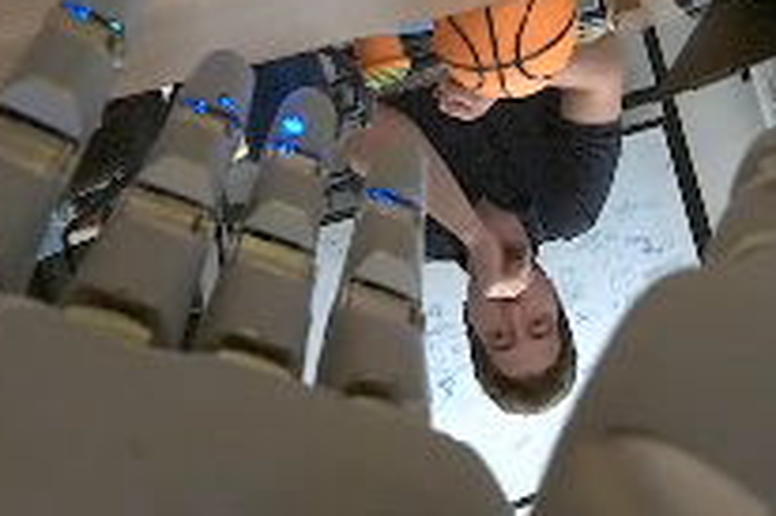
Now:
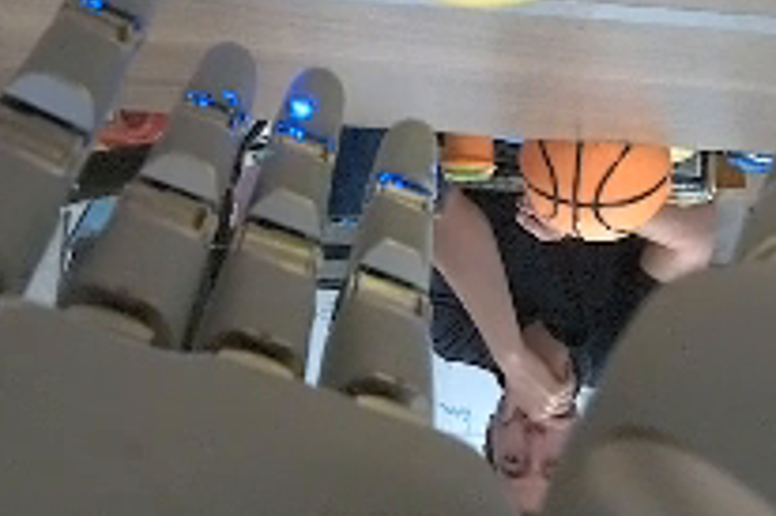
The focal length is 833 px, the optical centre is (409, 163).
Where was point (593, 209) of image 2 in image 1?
[516, 65]
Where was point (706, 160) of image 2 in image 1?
out of view
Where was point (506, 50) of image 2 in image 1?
out of view
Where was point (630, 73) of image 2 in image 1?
out of view
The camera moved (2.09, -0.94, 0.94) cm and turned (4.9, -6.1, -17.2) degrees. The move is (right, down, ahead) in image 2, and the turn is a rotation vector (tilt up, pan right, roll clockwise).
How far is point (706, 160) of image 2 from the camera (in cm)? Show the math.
Match in image 1: out of view, so can't triangulate
Depth by eye ≈ 86.7 cm
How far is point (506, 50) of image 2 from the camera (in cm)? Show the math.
Match in image 1: out of view, so can't triangulate
Depth by eye ≈ 39.3 cm
